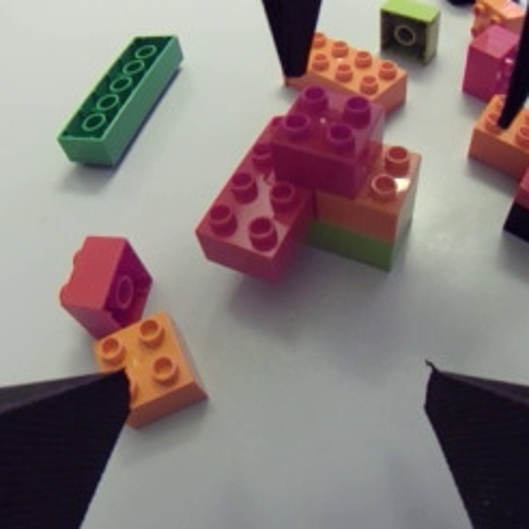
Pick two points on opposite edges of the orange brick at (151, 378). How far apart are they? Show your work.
True size ≈ 3.4 cm
Edges: (129, 328), (168, 414)
Size in the image = √((168 - 129)² + (414 - 328)²) = 94 px
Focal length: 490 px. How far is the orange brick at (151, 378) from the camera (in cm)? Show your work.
Depth = focal length · true size / size in the image = 490 · 3.4 / 94 = 17.7 cm
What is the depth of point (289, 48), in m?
0.153
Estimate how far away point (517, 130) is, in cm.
19.8
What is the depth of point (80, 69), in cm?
31.2
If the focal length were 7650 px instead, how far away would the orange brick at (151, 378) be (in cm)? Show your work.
Depth = focal length · true size / size in the image = 7650 · 3.4 / 94 = 276.7 cm
